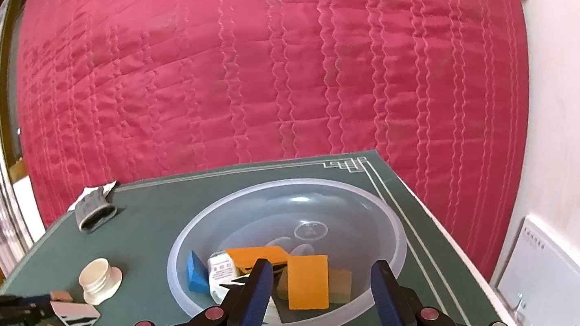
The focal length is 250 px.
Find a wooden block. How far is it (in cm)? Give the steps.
Pixel: (306, 272)
Edge pixels: (307, 255), (308, 309)
Apparent size = √((308 - 307)² + (309 - 255)²) = 54 px
Real size ≈ 4.0 cm
Depth = focal length · real size / apparent size = 250 · 4.0 / 54 = 18.5 cm
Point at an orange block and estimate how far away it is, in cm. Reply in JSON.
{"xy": [243, 257], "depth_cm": 20.1}
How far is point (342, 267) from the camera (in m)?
0.226
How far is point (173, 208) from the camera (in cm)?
36.0
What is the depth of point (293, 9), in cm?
38.4
